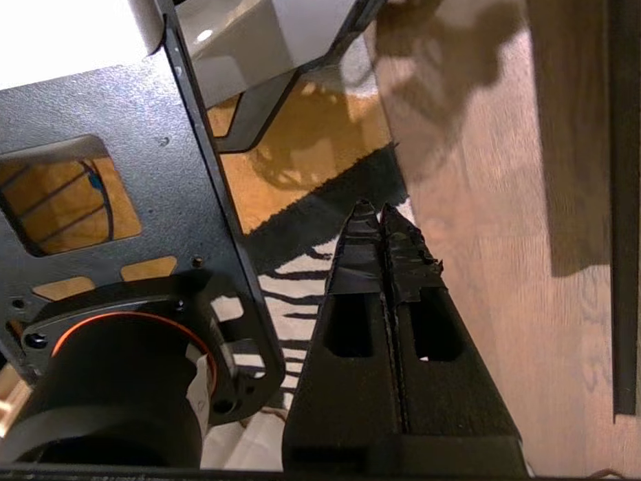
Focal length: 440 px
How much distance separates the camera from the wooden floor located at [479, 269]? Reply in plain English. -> Maybe 0.66 m.
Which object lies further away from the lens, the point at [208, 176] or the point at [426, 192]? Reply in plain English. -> Probably the point at [426, 192].
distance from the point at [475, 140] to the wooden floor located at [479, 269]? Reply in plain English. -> Approximately 0.20 m.
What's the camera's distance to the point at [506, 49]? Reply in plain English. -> Roughly 0.50 m.
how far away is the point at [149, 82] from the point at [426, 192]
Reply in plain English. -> Just about 0.49 m.
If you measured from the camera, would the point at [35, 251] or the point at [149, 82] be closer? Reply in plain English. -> That's the point at [149, 82].
